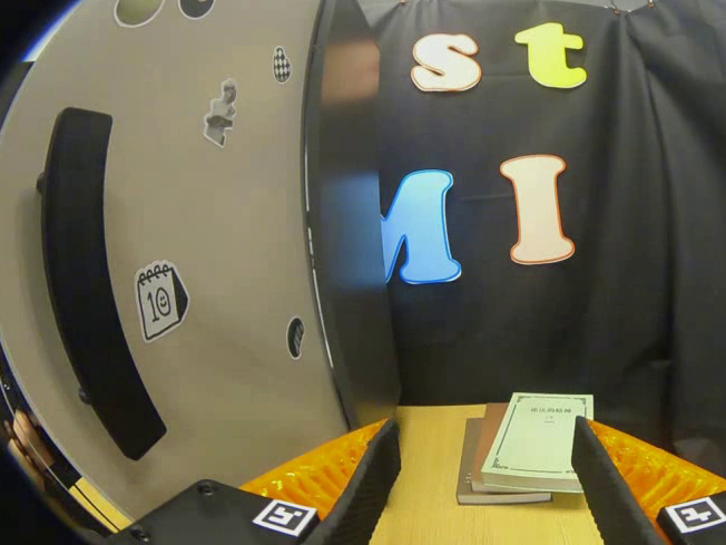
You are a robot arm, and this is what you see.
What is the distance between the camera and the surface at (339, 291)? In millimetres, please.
419 mm

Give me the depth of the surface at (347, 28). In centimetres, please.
40 cm

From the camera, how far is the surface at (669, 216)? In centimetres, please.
54 cm

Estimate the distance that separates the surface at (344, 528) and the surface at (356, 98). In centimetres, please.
57 cm

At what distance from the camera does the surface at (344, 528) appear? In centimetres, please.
7 cm

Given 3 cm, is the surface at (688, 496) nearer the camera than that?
no

